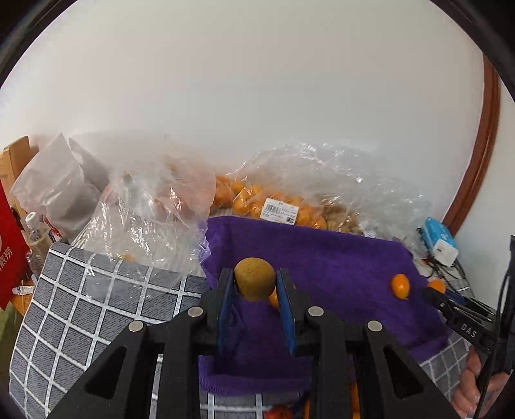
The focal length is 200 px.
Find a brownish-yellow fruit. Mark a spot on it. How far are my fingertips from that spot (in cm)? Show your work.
Where the fingertips would meet: at (253, 274), depth ~ 13.1 cm
Brownish-yellow fruit: at (254, 275), depth ~ 11.2 cm
Forward = object depth - fingertip depth = 11.2 - 13.1 = -1.9 cm
Right of the fingertips ~ 0.1 cm
Down from the fingertips ~ -0.4 cm
Total distance = sqrt(forward**2 + right**2 + down**2) = sqrt((-1.9)**2 + 0.1**2 + (-0.4)**2) = 1.9 cm
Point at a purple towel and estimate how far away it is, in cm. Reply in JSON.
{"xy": [346, 272], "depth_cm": 26.3}
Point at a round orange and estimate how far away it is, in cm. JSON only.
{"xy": [399, 284], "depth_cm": 22.8}
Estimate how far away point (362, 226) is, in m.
0.317
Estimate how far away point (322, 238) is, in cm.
28.0
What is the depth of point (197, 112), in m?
0.323
